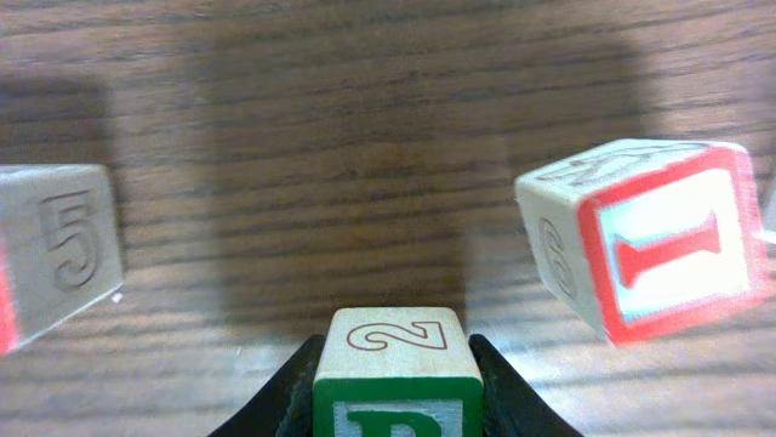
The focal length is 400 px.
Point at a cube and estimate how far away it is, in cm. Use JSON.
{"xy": [397, 386], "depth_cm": 6.8}
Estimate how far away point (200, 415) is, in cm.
10.5
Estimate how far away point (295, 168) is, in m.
0.092
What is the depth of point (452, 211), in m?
0.095
